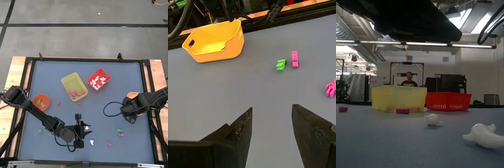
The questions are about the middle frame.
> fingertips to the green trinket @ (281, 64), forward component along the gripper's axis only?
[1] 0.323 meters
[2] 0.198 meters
[2] 0.198 meters
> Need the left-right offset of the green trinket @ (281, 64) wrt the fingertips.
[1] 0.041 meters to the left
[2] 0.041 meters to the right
[2] 0.041 meters to the right
